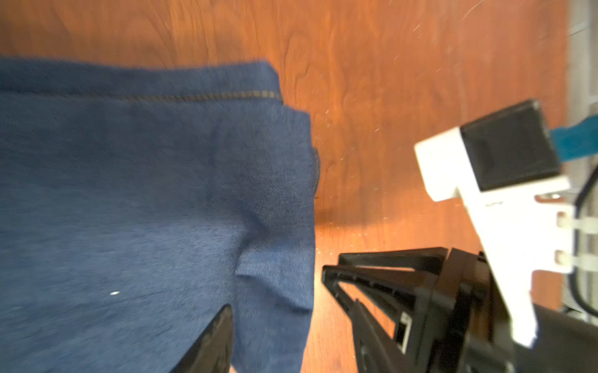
Prompt: The denim near [94, 245] closer than 30 centimetres to the fingertips? Answer yes or no.
Response: yes

